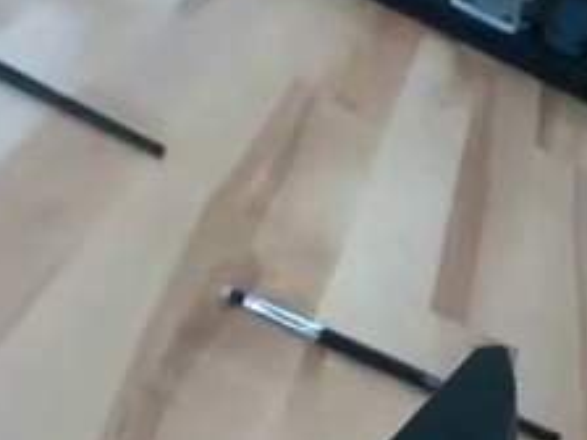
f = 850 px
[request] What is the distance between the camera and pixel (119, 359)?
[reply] 300 mm
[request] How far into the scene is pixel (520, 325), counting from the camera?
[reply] 375 mm
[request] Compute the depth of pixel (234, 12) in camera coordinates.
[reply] 504 mm
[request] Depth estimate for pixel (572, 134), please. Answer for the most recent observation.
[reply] 535 mm
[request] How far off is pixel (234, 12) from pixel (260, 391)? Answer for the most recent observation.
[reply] 267 mm
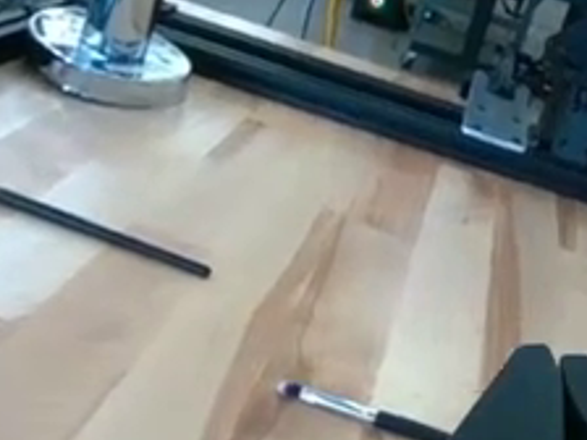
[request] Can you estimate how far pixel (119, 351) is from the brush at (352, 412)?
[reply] 90 mm
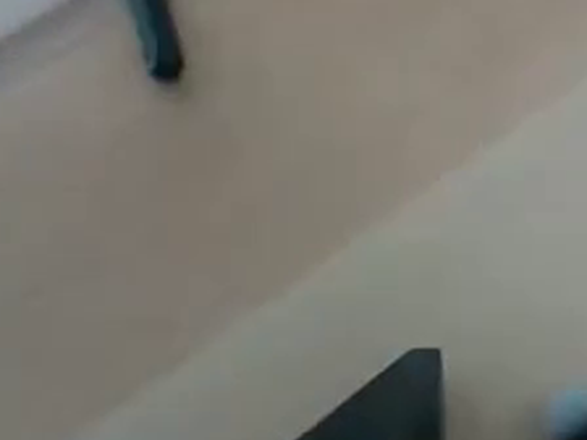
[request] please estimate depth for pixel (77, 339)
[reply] 115 mm
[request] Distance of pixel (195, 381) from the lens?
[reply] 113 mm
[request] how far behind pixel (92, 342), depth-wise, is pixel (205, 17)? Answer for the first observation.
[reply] 184 mm
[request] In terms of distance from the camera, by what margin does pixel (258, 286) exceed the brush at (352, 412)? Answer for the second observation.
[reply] 70 mm
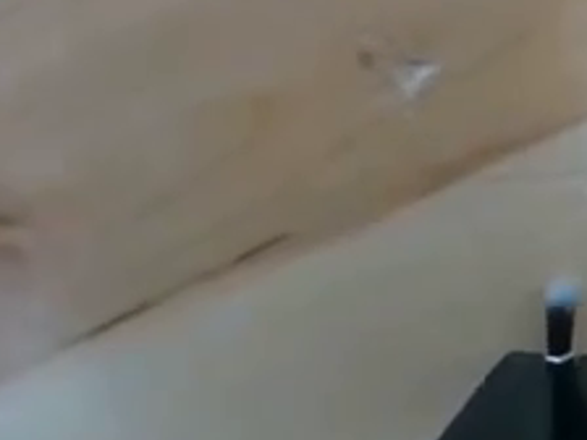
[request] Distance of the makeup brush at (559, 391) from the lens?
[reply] 90 mm
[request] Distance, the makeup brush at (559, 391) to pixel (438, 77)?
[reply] 37 mm
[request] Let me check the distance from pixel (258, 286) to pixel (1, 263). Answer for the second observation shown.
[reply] 103 mm
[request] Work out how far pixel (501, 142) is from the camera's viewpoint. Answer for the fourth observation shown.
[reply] 89 mm
